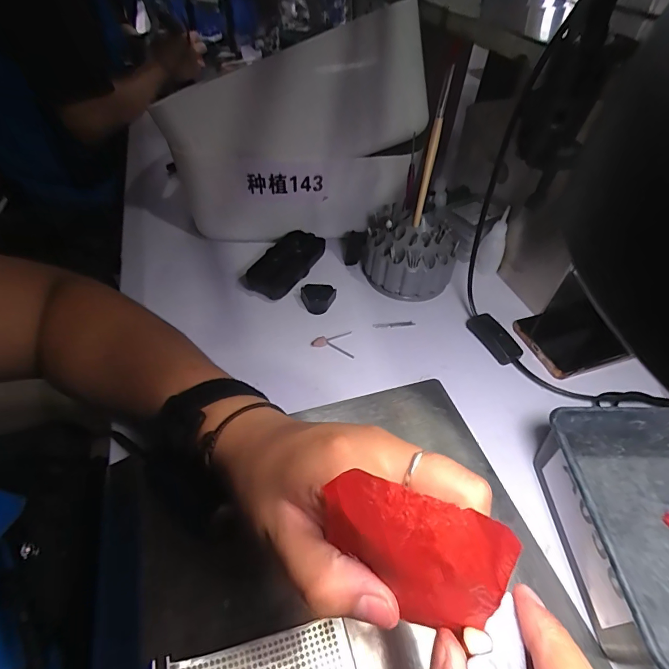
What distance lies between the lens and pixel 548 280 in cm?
41.8

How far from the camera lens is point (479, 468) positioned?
319mm

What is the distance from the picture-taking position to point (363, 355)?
15.57 inches

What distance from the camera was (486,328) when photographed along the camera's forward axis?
1.336 ft

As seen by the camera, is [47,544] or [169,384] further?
[47,544]

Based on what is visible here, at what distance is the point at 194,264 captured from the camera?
1.590ft

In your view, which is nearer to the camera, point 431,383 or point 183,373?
point 183,373

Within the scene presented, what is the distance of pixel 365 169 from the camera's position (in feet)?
1.451

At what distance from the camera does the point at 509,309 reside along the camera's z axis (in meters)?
0.490

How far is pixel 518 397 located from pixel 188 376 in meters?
0.295

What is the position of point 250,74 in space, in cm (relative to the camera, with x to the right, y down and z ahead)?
(-8.2, -25.6, 38.6)

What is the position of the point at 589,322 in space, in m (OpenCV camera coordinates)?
(0.315, -0.015, 0.484)

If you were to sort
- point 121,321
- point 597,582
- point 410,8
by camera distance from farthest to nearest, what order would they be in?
point 410,8 > point 121,321 > point 597,582

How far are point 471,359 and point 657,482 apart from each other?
0.574 ft

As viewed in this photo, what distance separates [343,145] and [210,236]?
20.6 centimetres

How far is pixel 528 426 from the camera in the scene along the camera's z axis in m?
0.350

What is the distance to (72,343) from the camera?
1.010ft

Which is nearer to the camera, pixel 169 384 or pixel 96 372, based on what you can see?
pixel 169 384

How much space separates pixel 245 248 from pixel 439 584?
0.450m

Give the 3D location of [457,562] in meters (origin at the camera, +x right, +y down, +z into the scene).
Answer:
(0.042, 0.079, 0.135)

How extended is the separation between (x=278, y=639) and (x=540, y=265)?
411mm

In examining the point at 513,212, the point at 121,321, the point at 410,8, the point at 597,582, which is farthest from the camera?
the point at 513,212
